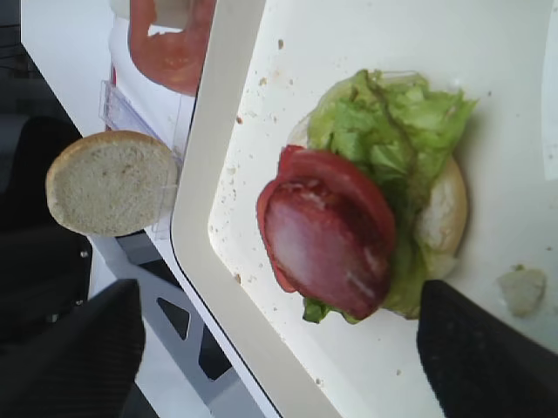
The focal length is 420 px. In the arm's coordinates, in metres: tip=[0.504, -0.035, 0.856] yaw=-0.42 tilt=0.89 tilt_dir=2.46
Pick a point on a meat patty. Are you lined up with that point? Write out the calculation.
Meat patty: at (327, 248)
Going straight down, the gripper lands at: (344, 290)
Gap right in the image ≈ -0.006 m
Gap up in the image ≈ 0.013 m
Image right, in the arm's axes = (cos(yaw), sin(yaw)) = (cos(-0.42), sin(-0.42)) = (0.913, -0.408)
Image up, in the arm's axes = (-sin(yaw), cos(yaw)) = (0.408, 0.913)
Move = gap right * image right + gap up * image up = -0.006 * (0.913, -0.408) + 0.013 * (0.408, 0.913) = (0.000, 0.014) m
Target = tip + move = (0.504, -0.035) + (0.000, 0.014) = (0.504, -0.021) m
Length of the move = sqrt(0.000^2 + 0.014^2) = 0.014 m
Lined up (within 0.02 m)? 0.014 < 0.02, so yes
